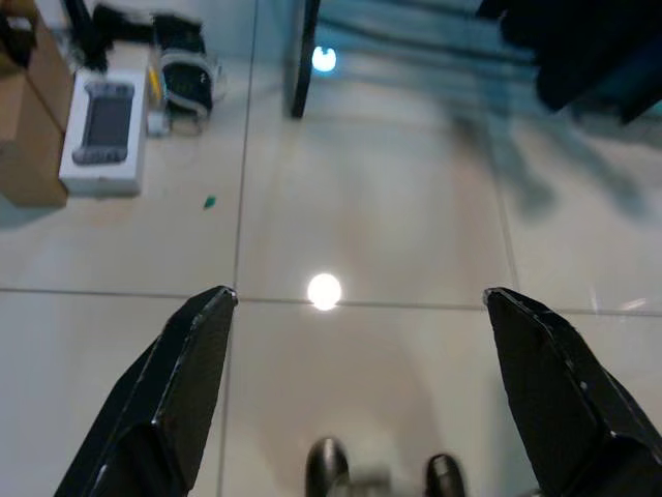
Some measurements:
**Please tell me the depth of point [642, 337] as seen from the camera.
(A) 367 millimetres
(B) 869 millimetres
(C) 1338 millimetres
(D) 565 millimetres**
B

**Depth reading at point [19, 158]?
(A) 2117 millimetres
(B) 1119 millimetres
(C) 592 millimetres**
C

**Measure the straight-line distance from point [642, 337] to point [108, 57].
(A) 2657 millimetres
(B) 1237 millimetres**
B

